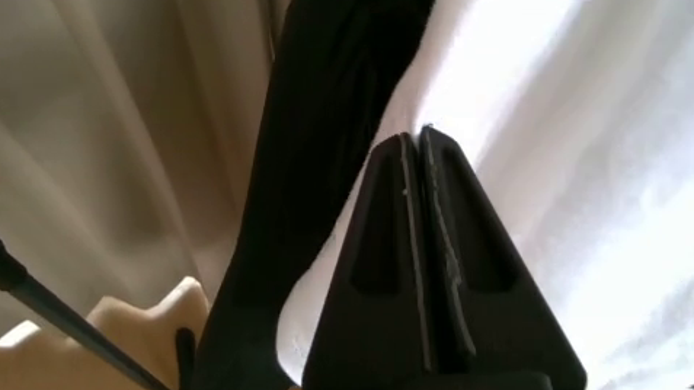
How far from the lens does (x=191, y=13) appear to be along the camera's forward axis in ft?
1.863

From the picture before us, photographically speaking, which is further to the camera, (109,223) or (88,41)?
(109,223)

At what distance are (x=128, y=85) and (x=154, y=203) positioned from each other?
283 mm

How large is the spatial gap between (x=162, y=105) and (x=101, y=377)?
846mm

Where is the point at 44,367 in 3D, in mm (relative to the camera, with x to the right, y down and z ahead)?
(-738, 421, 1215)

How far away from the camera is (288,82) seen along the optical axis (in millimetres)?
209

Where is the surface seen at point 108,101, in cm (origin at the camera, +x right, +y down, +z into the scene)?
(-31.1, -12.4, 62.9)

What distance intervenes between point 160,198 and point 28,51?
34.1 centimetres

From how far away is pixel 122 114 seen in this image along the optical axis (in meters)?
0.654

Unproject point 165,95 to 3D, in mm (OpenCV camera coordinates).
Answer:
(-248, -137, 654)

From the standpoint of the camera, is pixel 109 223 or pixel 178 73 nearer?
pixel 178 73

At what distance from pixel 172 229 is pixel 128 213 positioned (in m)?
0.098

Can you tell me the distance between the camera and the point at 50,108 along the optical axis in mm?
620

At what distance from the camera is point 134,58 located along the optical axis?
0.587 meters

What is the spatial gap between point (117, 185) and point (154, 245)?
0.216 m

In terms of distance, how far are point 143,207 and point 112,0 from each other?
0.414 meters

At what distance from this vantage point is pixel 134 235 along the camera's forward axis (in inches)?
36.01

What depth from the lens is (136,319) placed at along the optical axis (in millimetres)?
1241

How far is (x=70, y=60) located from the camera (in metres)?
0.568

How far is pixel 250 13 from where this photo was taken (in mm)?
554
